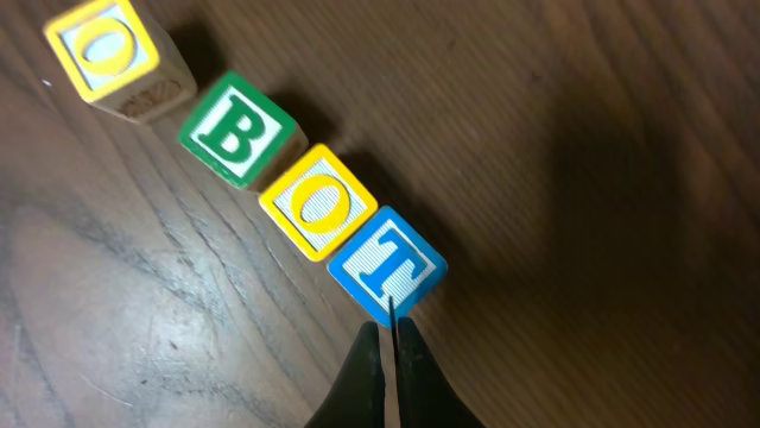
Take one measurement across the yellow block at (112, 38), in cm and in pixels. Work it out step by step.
Physical size ≈ 2.9 cm
Opposite edges: (63, 66), (141, 23)
Apparent size = √((141 − 63)² + (66 − 23)²) = 89 px
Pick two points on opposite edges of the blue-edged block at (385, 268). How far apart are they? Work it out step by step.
Physical size ≈ 2.7 cm
Opposite edges: (355, 299), (419, 235)
Apparent size = √((419 − 355)² + (299 − 235)²) = 91 px
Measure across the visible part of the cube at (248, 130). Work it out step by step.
Physical size ≈ 3.0 cm
Opposite edges: (215, 171), (272, 102)
Apparent size = √((272 − 215)² + (171 − 102)²) = 89 px
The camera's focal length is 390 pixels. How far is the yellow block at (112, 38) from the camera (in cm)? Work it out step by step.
Depth = focal length × physical size ÷ apparent size = 390 × 2.9 ÷ 89 = 12.7 cm
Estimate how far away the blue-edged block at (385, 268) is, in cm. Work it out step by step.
Depth = focal length × physical size ÷ apparent size = 390 × 2.7 ÷ 91 = 11.6 cm
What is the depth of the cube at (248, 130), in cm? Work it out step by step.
Depth = focal length × physical size ÷ apparent size = 390 × 3.0 ÷ 89 = 13.1 cm
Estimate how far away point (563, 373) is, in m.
0.158
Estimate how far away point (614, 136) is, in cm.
16.2
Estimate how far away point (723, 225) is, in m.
0.162
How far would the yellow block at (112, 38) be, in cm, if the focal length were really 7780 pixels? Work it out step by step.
Depth = focal length × physical size ÷ apparent size = 7780 × 2.9 ÷ 89 = 253.5 cm
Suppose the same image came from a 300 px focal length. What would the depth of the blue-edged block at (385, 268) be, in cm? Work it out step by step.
Depth = focal length × physical size ÷ apparent size = 300 × 2.7 ÷ 91 = 8.9 cm
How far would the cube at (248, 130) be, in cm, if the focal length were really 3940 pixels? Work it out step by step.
Depth = focal length × physical size ÷ apparent size = 3940 × 3.0 ÷ 89 = 132.8 cm
